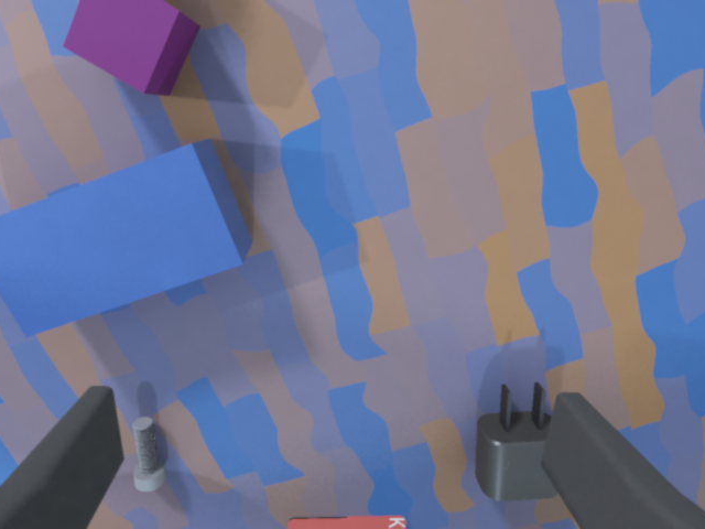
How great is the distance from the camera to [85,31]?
118 millimetres

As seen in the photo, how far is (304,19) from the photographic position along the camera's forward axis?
144 millimetres

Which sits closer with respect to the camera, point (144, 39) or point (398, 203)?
point (144, 39)

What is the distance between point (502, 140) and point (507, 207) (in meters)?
0.024

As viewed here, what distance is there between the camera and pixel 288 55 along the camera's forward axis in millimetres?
146

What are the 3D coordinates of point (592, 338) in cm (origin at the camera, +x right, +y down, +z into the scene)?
(9.3, 2.9, 18.8)

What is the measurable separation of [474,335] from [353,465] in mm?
78

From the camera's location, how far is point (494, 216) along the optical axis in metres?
0.169

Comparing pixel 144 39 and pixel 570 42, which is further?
pixel 570 42

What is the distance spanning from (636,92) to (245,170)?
132 mm

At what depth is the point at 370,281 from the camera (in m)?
0.174

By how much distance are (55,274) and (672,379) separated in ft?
0.770

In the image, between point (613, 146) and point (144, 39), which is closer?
point (144, 39)

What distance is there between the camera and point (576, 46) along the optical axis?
153mm

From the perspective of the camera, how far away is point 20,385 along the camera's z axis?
0.176m

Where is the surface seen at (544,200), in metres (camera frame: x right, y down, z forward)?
(0.067, -0.023, 0.169)

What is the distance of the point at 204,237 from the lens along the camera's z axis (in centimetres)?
13.8
